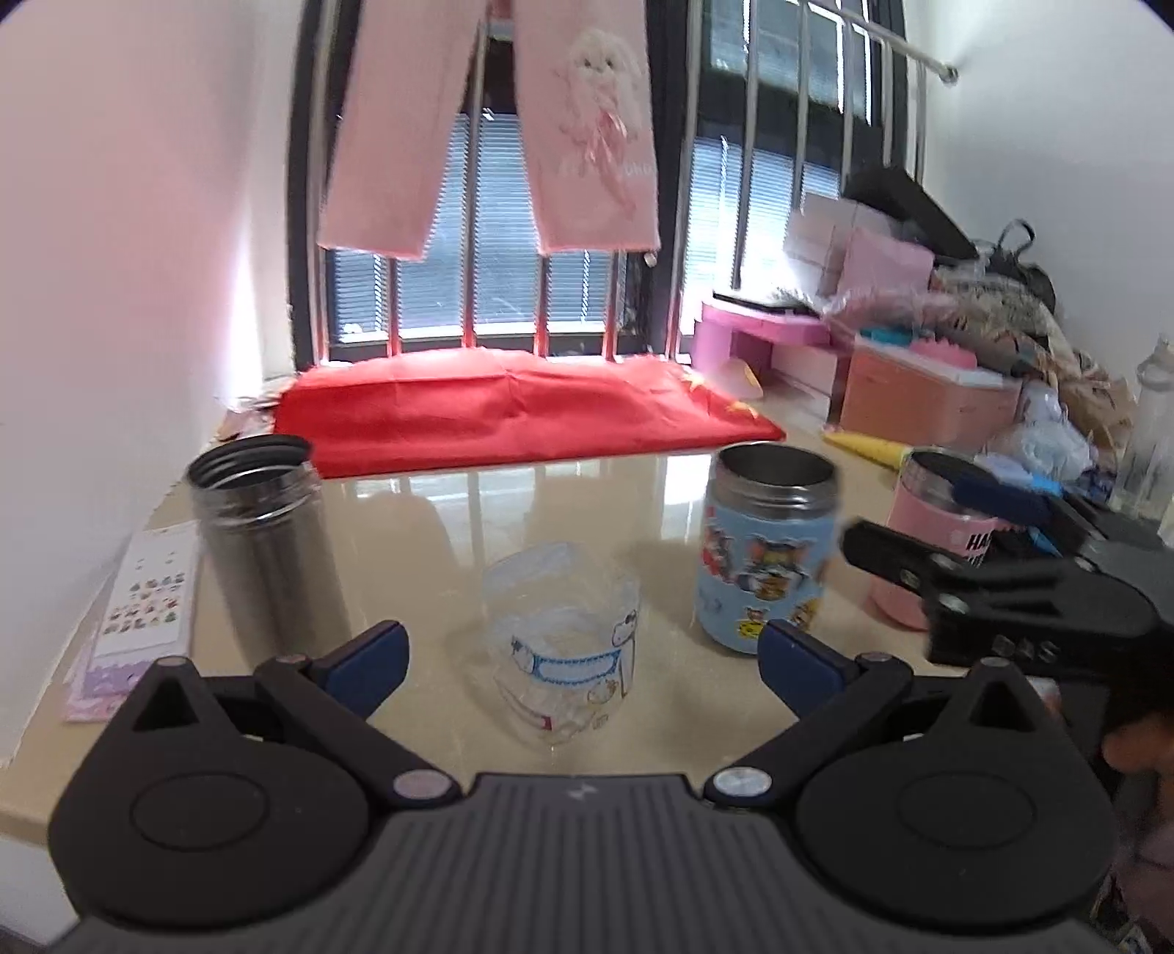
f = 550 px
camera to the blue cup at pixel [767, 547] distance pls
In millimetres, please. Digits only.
289
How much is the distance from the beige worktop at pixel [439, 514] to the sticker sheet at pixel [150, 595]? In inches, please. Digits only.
10.7
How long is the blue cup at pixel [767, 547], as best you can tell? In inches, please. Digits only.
5.0
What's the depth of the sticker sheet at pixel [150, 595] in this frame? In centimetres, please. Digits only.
32.4
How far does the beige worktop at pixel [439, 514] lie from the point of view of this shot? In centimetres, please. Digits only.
48.3
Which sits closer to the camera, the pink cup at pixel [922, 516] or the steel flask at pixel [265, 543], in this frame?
steel flask
